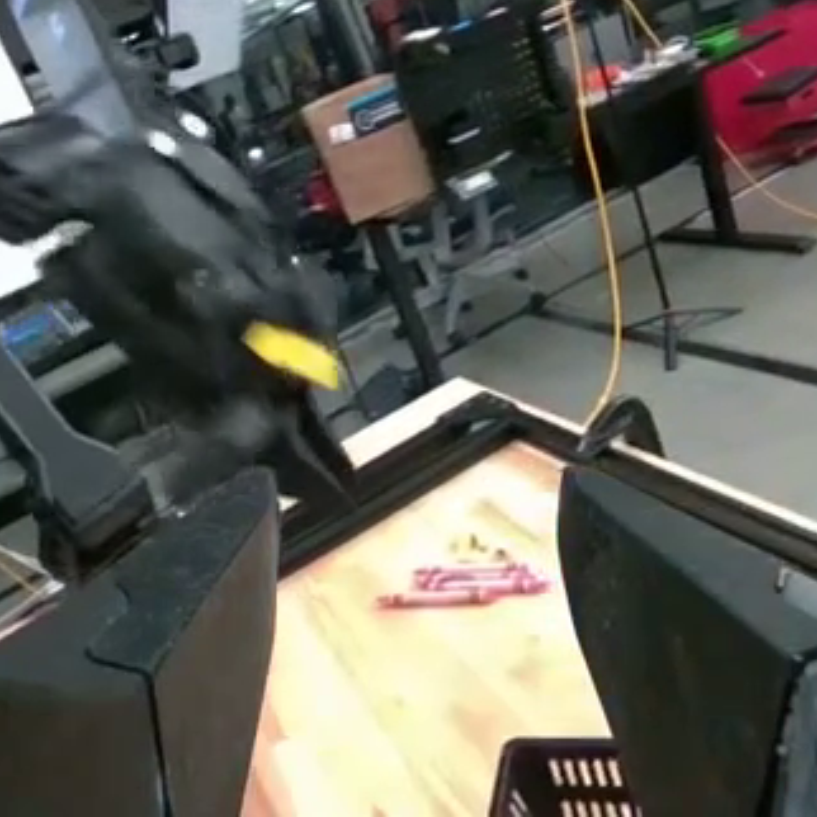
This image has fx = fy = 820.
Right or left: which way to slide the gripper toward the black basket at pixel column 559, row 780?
right
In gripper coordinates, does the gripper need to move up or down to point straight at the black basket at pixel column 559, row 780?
down
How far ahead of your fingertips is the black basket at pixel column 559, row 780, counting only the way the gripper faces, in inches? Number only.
7.6
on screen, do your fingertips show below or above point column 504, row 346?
below
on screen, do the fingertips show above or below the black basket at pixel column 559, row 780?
above
